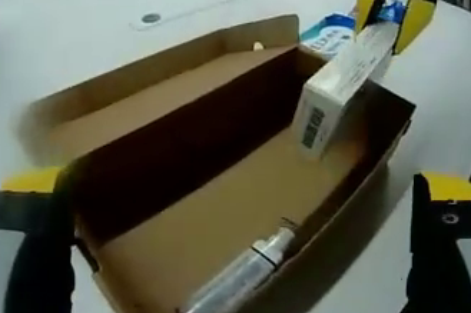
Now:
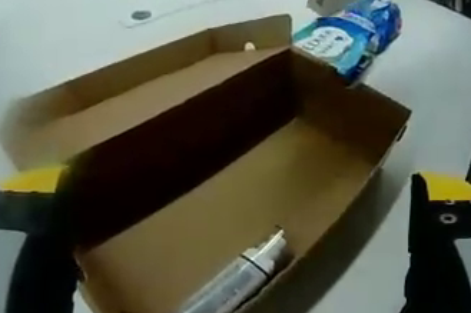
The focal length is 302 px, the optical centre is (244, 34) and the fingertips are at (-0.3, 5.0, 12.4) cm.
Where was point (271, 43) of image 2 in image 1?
[279, 43]
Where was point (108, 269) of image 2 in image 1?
[121, 263]
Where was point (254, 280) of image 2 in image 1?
[263, 272]
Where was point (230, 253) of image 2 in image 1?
[240, 245]
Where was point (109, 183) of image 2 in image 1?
[121, 180]
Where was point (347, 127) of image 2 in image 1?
[353, 123]
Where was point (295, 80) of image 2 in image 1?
[302, 78]
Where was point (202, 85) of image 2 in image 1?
[211, 84]
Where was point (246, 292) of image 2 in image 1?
[256, 282]
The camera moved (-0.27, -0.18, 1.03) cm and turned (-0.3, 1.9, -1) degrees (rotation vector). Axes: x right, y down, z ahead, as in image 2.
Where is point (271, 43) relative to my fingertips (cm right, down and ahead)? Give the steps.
Same point in image 1: (279, 43)
Lens distortion: small
Corrected for the turn = (279, 43) rotated by (0.3, -1.9, 1) degrees = (269, 42)
Disparity in x = 269 - 271 = -2 px, too small to triangulate
Estimated depth ≈ 36.8 cm
Right of the camera = (x - centre x) · depth / focal length = (271 - 244) · 36.8 / 302 = 3.3 cm
Down from the camera = (y - centre y) · depth / focal length = (43 - 34) · 36.8 / 302 = 1.1 cm
Offset = (right, down, depth) - fingertips = (3.3, 1.1, 36.8) - (-0.3, 5.0, 12.4) = (3.6, -3.9, 24.4) cm
Between the fingers? no
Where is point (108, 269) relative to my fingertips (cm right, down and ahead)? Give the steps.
Same point in image 1: (121, 263)
Lens distortion: too large to triangulate
Estimated depth ≈ 17.4 cm
Right of the camera ≈ -11.3 cm
Down from the camera ≈ 19.5 cm
Offset = (right, down, depth) - fingertips = (-11.3, 19.5, 17.4) - (-0.3, 5.0, 12.4) = (-11.0, 14.5, 5.0) cm
Between the fingers? no
